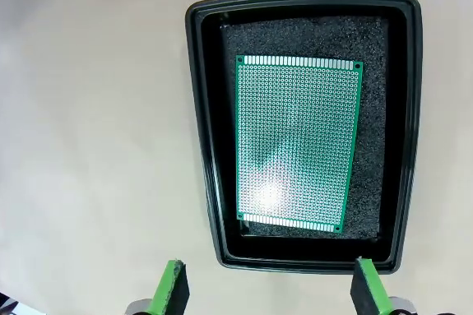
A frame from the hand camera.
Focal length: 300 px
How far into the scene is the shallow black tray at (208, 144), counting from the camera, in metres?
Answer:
0.193 metres
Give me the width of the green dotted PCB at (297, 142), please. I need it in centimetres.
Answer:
8.1 centimetres
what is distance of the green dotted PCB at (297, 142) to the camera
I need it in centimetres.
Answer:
19.6 centimetres
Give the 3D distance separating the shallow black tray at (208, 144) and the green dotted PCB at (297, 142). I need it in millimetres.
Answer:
59 millimetres
